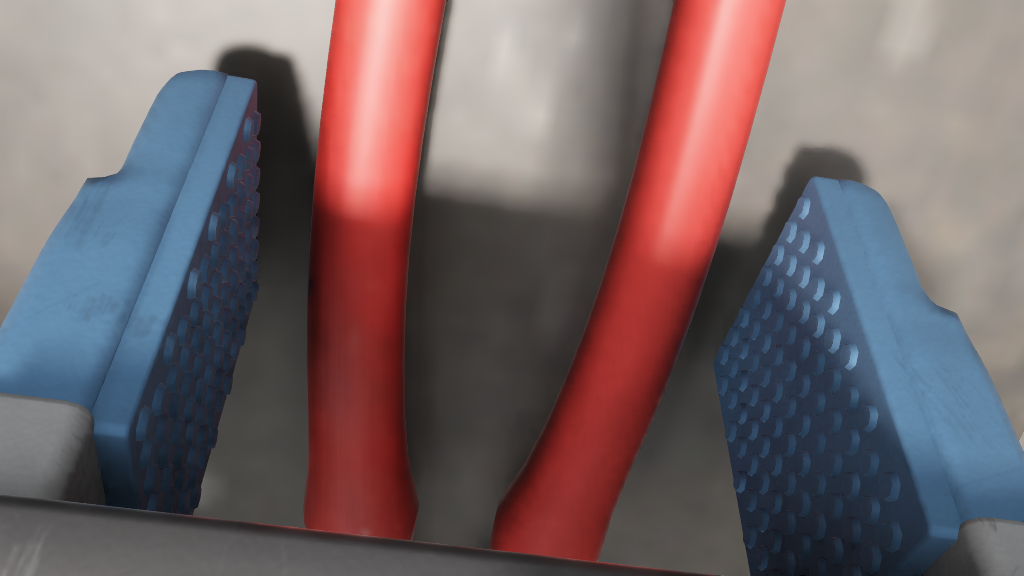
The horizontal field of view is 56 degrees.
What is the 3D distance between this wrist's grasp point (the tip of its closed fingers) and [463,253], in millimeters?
12

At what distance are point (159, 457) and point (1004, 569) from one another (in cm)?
7.6

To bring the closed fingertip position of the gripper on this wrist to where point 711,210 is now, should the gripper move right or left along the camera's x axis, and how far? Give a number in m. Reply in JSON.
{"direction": "right", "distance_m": 0.026}

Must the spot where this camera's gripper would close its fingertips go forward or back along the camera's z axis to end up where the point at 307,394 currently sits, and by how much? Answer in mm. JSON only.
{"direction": "forward", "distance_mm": 18}

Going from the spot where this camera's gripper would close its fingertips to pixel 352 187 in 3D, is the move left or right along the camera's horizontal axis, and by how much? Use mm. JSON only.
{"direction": "left", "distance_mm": 21}

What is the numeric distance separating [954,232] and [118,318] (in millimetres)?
117

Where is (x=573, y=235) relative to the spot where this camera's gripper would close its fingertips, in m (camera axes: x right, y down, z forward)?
(0.009, -0.001, 0.009)

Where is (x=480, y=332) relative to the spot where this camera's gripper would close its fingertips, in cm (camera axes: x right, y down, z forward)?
(-0.5, 1.4, 1.5)

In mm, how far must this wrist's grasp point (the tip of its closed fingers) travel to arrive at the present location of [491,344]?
22

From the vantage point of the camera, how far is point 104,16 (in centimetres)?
12.3

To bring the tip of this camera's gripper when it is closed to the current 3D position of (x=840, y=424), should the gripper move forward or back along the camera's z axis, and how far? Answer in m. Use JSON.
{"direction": "back", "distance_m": 0.026}

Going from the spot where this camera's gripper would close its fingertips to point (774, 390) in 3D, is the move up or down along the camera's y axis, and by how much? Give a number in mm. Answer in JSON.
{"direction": "down", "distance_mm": 20}

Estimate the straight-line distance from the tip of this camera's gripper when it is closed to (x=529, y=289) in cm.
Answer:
1.4

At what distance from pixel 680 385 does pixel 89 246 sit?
9.3cm

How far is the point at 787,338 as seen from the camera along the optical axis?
0.396 ft

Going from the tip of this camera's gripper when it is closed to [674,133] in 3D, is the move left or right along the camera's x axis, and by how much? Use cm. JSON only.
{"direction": "right", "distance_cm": 2.0}

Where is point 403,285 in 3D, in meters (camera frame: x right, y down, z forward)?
(-0.015, 0.000, 0.131)

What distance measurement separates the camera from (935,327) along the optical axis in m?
0.105

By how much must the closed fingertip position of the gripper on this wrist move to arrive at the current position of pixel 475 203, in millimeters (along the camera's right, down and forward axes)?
(-6, -5, 6)

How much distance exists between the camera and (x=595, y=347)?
0.444 feet
